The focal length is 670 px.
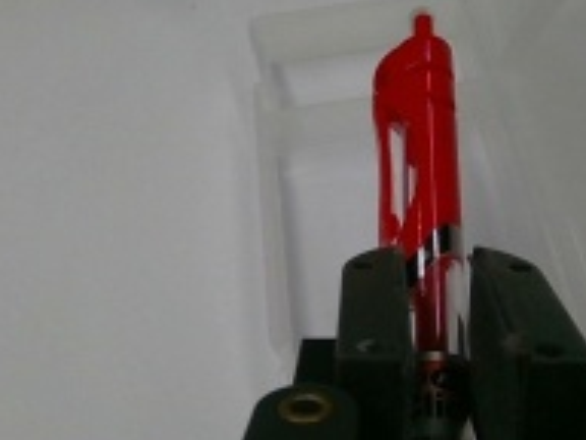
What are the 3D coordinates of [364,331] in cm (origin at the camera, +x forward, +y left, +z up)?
(7.8, -0.9, -1.3)

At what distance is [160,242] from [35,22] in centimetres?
12.3

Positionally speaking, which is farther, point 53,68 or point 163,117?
point 53,68

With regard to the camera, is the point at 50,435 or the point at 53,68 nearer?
the point at 50,435

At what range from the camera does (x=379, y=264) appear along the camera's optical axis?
0.098m

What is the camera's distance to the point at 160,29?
262mm

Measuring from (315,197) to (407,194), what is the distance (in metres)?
0.089

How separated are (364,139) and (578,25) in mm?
84

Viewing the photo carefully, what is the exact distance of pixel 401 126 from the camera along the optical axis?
132 millimetres

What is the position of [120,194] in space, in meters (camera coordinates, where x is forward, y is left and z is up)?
(0.222, 0.055, 0.008)

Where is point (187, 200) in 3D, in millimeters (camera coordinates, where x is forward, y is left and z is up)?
(216, 33, 6)

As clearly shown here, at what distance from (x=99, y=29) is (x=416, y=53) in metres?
0.170

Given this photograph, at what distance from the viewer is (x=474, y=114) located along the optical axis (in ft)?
0.704

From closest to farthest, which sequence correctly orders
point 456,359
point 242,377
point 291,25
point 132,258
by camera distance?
point 456,359 < point 242,377 < point 132,258 < point 291,25

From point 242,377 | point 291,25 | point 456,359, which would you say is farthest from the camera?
point 291,25

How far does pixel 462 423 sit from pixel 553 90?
0.519ft

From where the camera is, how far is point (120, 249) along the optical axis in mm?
210

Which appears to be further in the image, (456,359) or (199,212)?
(199,212)

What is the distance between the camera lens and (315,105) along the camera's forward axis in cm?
22.8

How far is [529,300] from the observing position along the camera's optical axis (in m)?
0.081

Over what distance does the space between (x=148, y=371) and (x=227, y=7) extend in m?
0.145

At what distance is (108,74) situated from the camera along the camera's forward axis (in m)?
0.253

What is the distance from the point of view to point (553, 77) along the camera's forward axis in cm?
21.7
